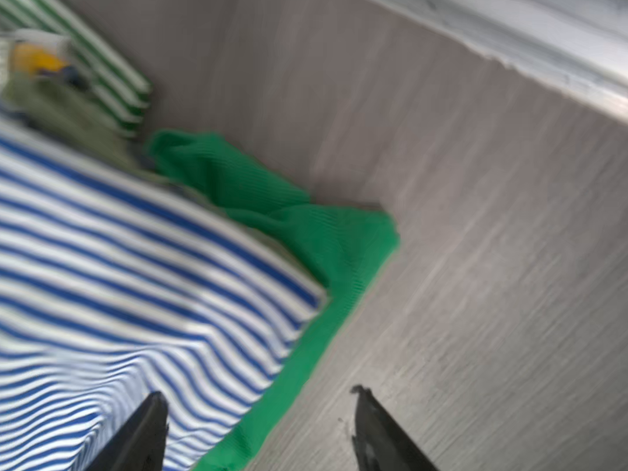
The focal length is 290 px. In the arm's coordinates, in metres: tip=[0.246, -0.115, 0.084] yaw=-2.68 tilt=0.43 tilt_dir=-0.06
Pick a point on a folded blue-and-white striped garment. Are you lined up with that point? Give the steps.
Folded blue-and-white striped garment: pixel (88, 268)
Where the gripper would land: (322, 305)
Gap right in the image ≈ -0.079 m
Gap up in the image ≈ 0.032 m
Image right, in the arm's axes = (cos(yaw), sin(yaw)) = (cos(-2.68), sin(-2.68)) = (-0.895, -0.445)
Image up, in the arm's axes = (-sin(yaw), cos(yaw)) = (0.445, -0.895)
Move = gap right × image right + gap up × image up = -0.079 × (-0.895, -0.445) + 0.032 × (0.445, -0.895) = (0.085, 0.007) m
Goal = tip + move = (0.246, -0.115) + (0.085, 0.007) = (0.331, -0.108) m
Length of the move = √(0.085² + 0.007²) = 0.085 m
Lined up (within 0.02 m)? 0.085 ≥ 0.02, so no
